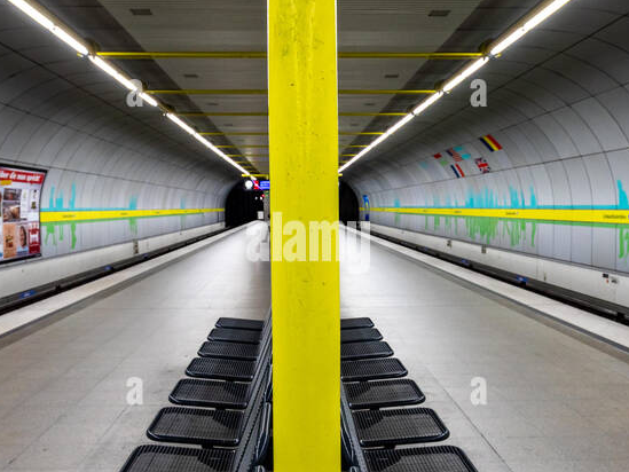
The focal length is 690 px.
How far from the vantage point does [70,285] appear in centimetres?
1716

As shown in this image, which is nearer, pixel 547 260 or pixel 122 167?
pixel 547 260

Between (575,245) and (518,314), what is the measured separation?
3997 mm

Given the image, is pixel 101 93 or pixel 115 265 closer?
pixel 101 93

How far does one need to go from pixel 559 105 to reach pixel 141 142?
44.6 ft

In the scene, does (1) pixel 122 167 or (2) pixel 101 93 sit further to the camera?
(1) pixel 122 167

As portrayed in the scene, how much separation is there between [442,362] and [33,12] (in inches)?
243

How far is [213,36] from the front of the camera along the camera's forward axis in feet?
36.5

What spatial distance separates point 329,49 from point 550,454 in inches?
165

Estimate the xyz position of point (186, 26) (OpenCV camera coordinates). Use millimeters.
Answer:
(-1901, -3042, 10532)

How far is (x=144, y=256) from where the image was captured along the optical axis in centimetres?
2629

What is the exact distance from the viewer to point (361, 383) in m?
5.39

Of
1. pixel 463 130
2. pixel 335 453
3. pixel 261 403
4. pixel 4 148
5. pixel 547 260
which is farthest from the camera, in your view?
pixel 463 130

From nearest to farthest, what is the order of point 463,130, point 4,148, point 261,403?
point 261,403, point 4,148, point 463,130

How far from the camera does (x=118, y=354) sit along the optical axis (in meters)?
8.83

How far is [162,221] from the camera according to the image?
1259 inches

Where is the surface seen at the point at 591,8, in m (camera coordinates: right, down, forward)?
(3.51, -2.83, 9.08)

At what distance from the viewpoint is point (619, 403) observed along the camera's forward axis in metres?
6.55

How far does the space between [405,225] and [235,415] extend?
1349 inches

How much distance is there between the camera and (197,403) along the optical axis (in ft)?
15.2

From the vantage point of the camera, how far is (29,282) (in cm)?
1548

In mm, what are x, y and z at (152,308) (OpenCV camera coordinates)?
(-3045, 1415, 12921)

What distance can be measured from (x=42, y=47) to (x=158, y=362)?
5.57 metres
